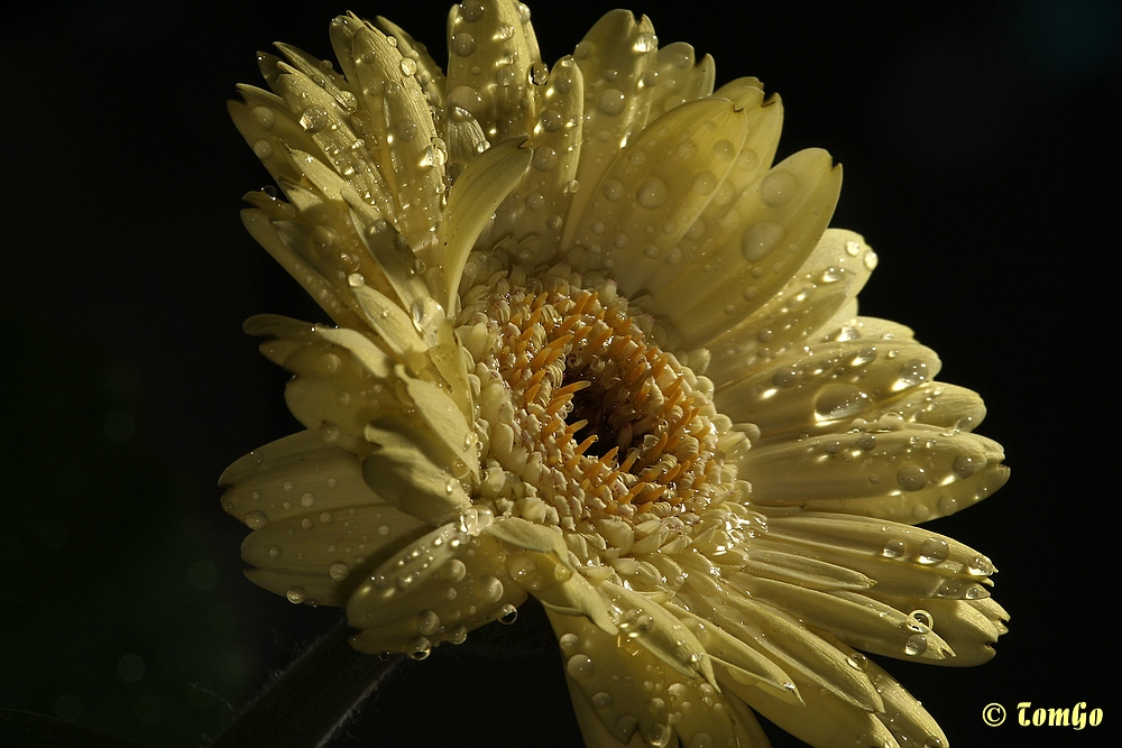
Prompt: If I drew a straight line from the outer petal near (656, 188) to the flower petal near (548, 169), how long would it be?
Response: 1.1 cm

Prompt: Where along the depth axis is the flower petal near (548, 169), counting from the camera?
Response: 11.9 cm

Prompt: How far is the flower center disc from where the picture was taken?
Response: 12.6 cm

